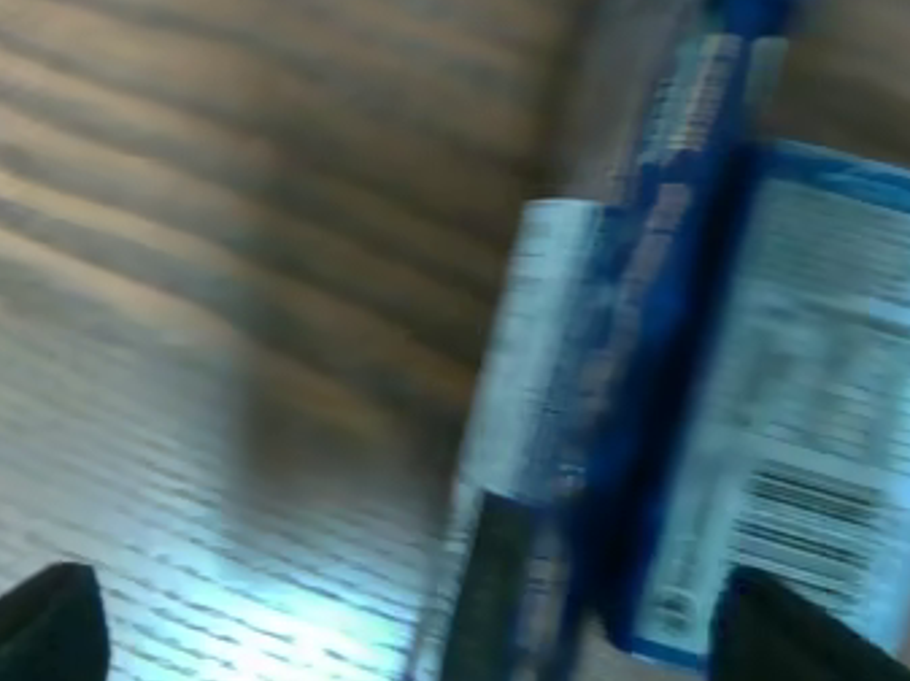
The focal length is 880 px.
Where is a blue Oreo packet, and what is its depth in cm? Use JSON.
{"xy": [692, 31], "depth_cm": 12.0}
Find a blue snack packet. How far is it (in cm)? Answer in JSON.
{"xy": [830, 409], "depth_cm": 12.4}
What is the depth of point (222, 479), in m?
0.151
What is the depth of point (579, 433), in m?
0.121
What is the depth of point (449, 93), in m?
0.150
